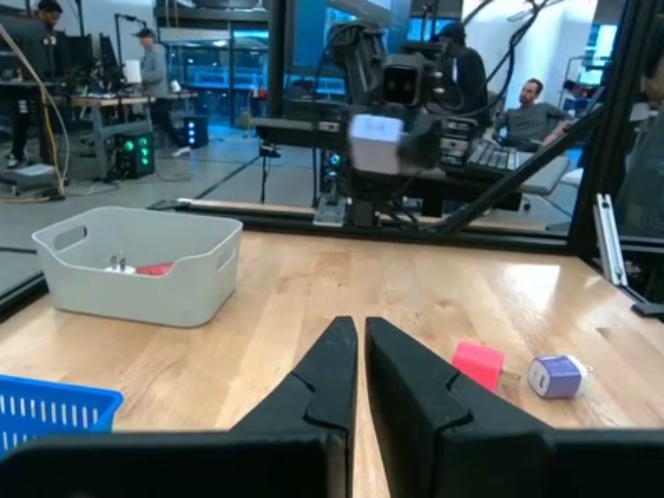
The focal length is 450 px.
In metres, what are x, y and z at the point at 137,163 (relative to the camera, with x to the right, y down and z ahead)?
(-1.665, -0.727, 3.769)

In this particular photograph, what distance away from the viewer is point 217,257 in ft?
1.528

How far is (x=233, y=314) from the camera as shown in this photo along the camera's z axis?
1.709ft

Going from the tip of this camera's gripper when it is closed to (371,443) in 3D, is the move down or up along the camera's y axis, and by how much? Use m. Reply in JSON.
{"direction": "down", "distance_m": 0.129}

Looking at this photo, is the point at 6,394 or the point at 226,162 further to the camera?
the point at 226,162

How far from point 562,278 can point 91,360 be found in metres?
0.642

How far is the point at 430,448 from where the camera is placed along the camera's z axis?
62 mm

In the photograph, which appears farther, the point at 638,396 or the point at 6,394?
the point at 638,396

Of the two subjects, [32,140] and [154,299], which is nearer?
[154,299]

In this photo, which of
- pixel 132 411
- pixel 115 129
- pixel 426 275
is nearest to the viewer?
pixel 132 411

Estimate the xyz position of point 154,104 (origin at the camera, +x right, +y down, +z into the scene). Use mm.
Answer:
(-1646, -1335, 4078)

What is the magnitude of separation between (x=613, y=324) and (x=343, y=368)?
602 mm

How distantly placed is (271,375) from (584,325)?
1.279 ft

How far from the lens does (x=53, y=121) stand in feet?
11.375

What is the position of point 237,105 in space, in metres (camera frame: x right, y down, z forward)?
(-0.957, -1.439, 4.479)

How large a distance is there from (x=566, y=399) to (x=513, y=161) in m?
0.700

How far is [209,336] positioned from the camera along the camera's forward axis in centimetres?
47.3

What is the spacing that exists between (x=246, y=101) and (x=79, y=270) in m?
4.339

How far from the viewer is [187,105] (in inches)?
170.89

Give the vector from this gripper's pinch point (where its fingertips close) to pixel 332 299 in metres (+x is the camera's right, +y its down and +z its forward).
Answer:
(-0.006, 0.044, 0.465)

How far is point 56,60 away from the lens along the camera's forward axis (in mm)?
3237

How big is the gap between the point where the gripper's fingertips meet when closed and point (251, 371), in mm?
339

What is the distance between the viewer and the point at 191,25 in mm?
4180

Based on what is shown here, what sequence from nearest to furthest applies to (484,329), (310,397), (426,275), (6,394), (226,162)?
(310,397) < (6,394) < (484,329) < (426,275) < (226,162)

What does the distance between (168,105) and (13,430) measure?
14.252 ft

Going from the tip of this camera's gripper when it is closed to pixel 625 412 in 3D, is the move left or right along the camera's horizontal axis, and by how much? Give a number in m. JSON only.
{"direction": "right", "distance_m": 0.257}

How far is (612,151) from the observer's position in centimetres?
70.5
